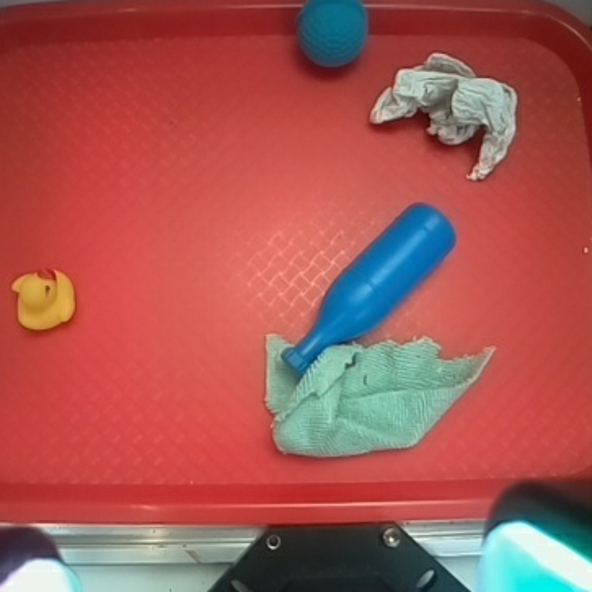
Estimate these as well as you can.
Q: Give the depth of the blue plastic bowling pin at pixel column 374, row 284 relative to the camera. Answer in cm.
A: 27.7 cm.
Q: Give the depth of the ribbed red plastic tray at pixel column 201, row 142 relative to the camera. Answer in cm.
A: 31.3 cm.
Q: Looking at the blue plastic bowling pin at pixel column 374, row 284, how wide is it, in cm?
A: Roughly 3.3 cm.
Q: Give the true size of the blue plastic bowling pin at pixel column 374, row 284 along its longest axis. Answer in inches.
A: My estimate is 4.5 in.
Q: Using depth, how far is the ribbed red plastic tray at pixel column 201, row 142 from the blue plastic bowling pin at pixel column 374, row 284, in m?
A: About 0.134 m apart.
